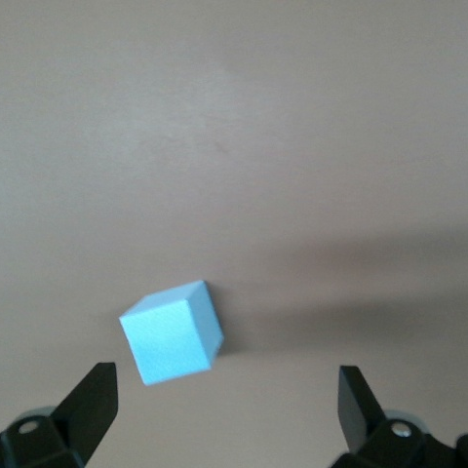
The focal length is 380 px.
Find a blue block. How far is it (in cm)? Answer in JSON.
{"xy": [172, 331], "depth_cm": 29.3}
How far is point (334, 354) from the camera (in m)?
0.354
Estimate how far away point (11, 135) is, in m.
0.345
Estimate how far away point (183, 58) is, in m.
0.324
